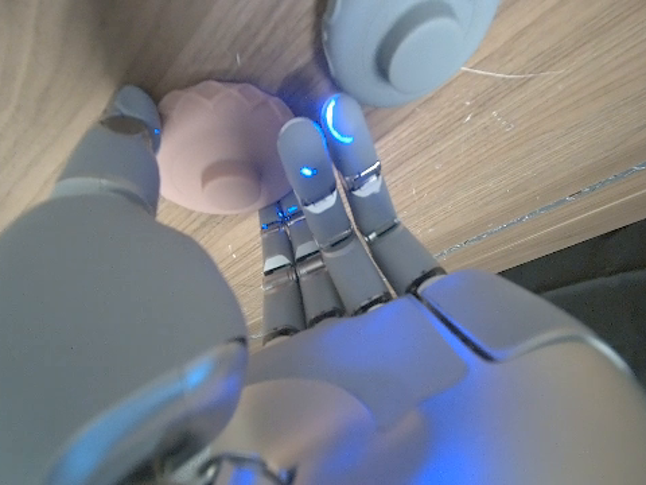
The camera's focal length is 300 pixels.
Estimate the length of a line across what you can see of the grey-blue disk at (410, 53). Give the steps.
Real size ≈ 5.6 cm
Edges: (325, 53), (473, 53)
Apparent size = 473 − 325 = 148 px
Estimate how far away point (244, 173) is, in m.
0.126
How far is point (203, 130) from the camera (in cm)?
11.6
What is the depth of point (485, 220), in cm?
31.4
